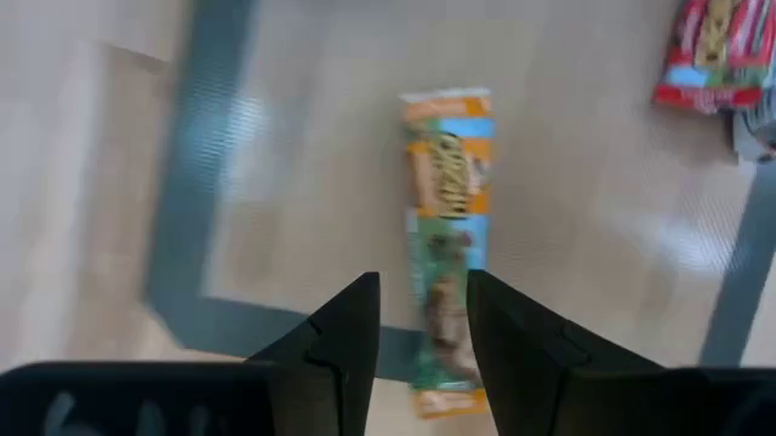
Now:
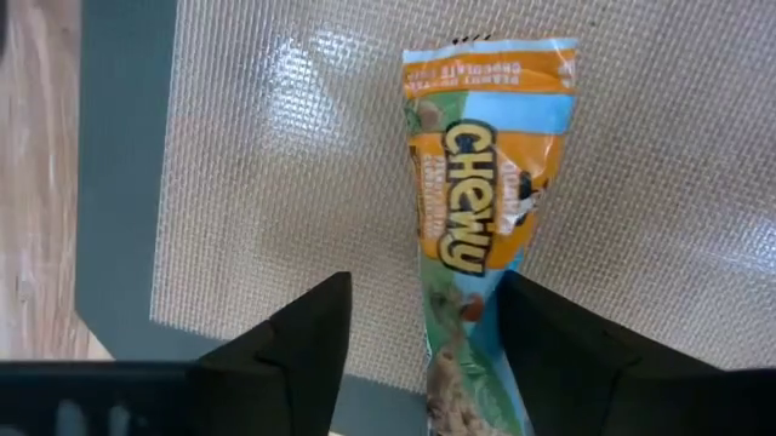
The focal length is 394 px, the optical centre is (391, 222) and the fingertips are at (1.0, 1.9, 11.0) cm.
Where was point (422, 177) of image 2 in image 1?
[419, 168]
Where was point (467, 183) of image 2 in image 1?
[449, 167]
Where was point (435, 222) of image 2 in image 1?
[430, 194]
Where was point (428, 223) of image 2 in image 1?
[426, 196]
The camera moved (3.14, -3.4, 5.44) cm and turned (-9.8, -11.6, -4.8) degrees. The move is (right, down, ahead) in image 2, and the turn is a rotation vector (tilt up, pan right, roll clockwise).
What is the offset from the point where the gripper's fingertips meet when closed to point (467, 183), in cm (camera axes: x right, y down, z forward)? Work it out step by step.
Same point in image 1: (449, 167)
Lens distortion: small
Without the rotation = (449, 167) rotated by (9.8, 11.6, 4.8) degrees = (546, 100)
Parallax in y = 100 - 183 = -83 px
Pixels from centre = 100 - 222 = -122 px
Depth = (focal length * move down - pixels from centre * move ahead) / parallax = (394 * (-3.4) - (-122) * 5.44) / (-83) = (-1339.6 - (-663.68)) / (-83) = -675.92 / (-83) = 8.1 cm
Right of the camera = (x - centre x) * depth / focal length = (467 - 391) * 8.1 / 394 = 1.6 cm
Down from the camera = (y - centre y) * depth / focal length = (183 - 222) * 8.1 / 394 = -0.8 cm
From the fingertips = (right, down, depth) - fingertips = (1.6, -0.8, 8.1) - (1.0, 1.9, 11.0) = (0.6, -2.7, -2.9) cm
Would closing now pinch that exact spot? no
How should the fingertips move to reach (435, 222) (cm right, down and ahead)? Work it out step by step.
Same point in image 1: (430, 194)
Lens distortion: small
Without the rotation = (430, 194) rotated by (9.8, 11.6, 4.8) degrees = (521, 129)
Parallax in y = 129 - 222 = -93 px
Pixels from centre = 129 - 222 = -93 px
Depth = (focal length * move down - pixels from centre * move ahead) / parallax = (394 * (-3.4) - (-93) * 5.44) / (-93) = (-1339.6 - (-505.92)) / (-93) = -833.68 / (-93) = 9.0 cm
Right of the camera = (x - centre x) * depth / focal length = (435 - 391) * 9.0 / 394 = 1.0 cm
Down from the camera = (y - centre y) * depth / focal length = (222 - 222) * 9.0 / 394 = 0.0 cm
From the fingertips = (right, down, depth) - fingertips = (1.0, 0.0, 9.0) - (1.0, 1.9, 11.0) = (0.0, -1.9, -2.0) cm
Would closing now pinch that exact spot? no
